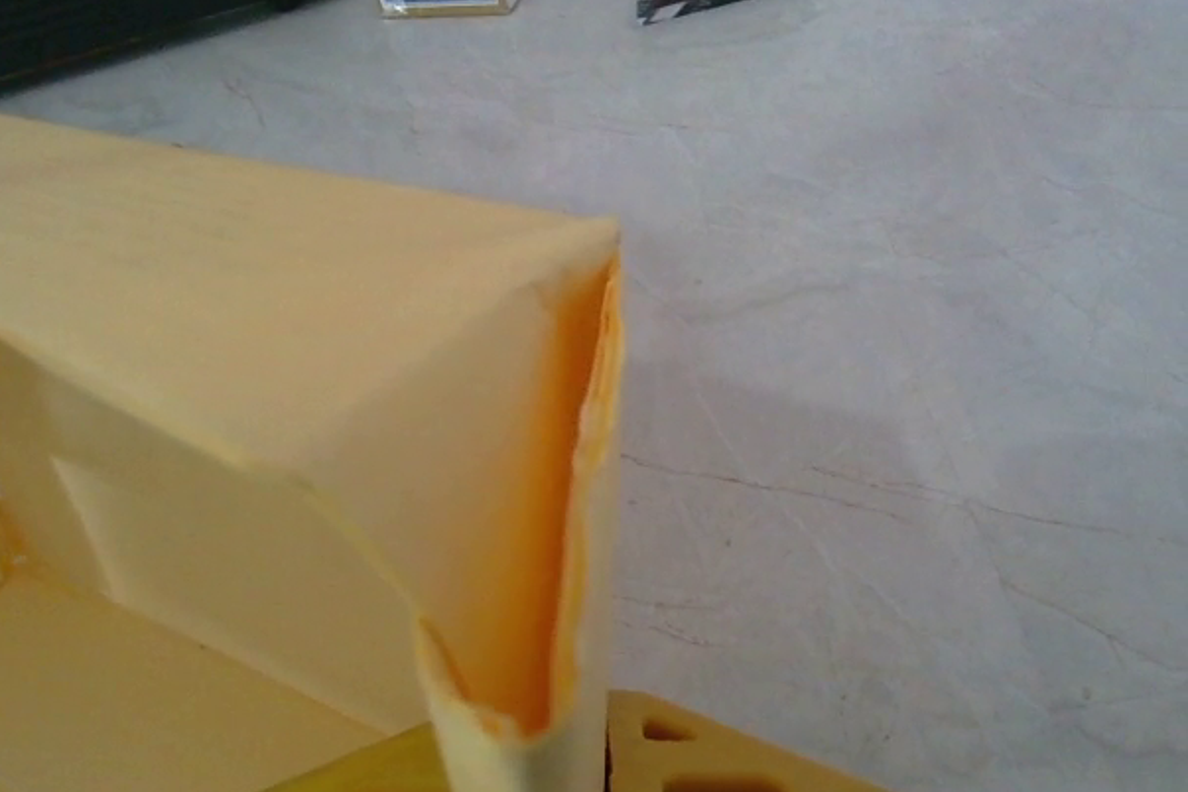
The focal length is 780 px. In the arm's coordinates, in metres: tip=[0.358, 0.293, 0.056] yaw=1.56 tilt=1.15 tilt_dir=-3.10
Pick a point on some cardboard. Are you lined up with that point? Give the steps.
Cardboard: pixel (270, 420)
Spot straight below the gripper: (560, 740)
Gap right in the picture ≈ -0.012 m
Gap up in the picture ≈ 0.004 m
Picture right, in the arm's axes = (cos(yaw), sin(yaw)) = (cos(1.56), sin(1.56)) = (0.011, 1.000)
Picture up, in the arm's axes = (-sin(yaw), cos(yaw)) = (-1.000, 0.011)
Move = gap right · picture right + gap up · picture up = -0.012 · (0.011, 1.000) + 0.004 · (-1.000, 0.011) = (-0.004, -0.012) m
New position = tip + move = (0.358, 0.293) + (-0.004, -0.012) = (0.354, 0.281) m
Length of the move = √((-0.004)² + (-0.012)²) = 0.013 m
Lined up (within 0.02 m)? 0.013 < 0.02, so yes
